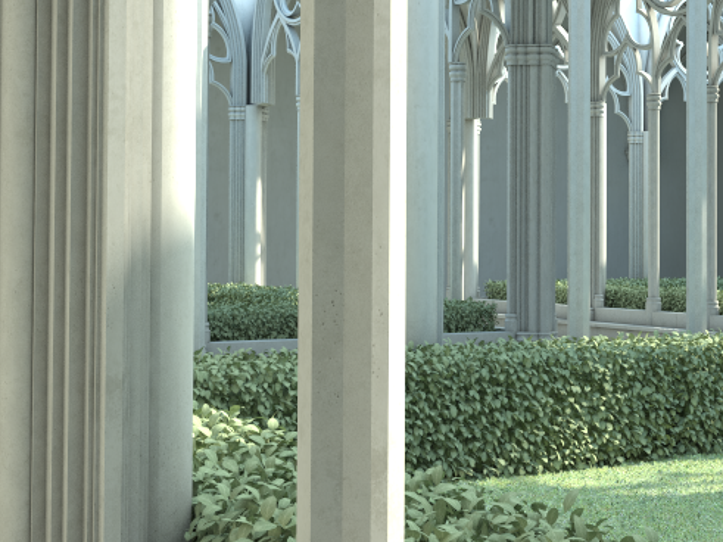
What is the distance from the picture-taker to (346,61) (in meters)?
2.26

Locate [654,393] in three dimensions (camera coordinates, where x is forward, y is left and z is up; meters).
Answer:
(9.44, -2.13, -0.89)

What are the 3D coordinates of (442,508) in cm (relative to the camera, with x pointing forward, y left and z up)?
(354, -22, -64)

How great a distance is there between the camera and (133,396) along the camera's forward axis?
360 centimetres

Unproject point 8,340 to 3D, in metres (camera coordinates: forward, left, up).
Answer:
(3.58, 0.95, -0.19)

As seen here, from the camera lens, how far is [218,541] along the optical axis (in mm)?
3632

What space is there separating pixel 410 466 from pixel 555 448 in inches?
44.8

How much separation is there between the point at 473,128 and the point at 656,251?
5.74 metres

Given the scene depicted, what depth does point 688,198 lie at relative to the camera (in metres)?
11.1

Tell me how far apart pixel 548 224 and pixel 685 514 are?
8338 mm

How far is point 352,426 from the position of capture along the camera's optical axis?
2265 millimetres

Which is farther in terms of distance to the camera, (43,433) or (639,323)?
(639,323)

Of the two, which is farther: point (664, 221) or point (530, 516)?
point (664, 221)

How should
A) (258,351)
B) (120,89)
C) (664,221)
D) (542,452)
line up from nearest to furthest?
(120,89) → (542,452) → (258,351) → (664,221)

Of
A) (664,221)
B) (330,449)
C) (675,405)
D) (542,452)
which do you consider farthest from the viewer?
(664,221)

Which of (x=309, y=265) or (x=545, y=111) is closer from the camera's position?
(x=309, y=265)

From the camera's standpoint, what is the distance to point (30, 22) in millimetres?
3554

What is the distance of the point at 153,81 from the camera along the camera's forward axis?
3743 mm

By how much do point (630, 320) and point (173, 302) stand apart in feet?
59.2

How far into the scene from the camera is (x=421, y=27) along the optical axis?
30.6 feet

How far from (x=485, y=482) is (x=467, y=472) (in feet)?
0.44

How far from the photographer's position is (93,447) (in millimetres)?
3514

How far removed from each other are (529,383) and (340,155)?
6897mm
